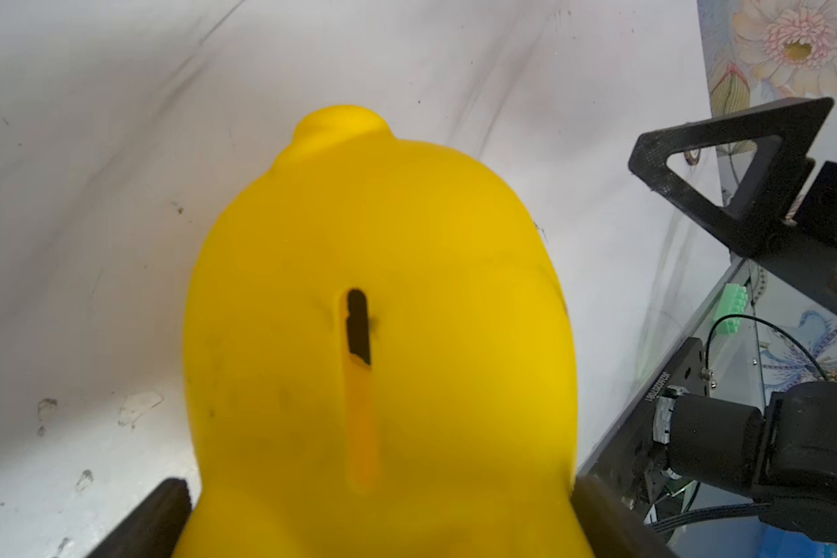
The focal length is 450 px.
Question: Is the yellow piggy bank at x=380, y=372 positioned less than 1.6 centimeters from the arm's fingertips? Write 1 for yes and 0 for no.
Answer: 0

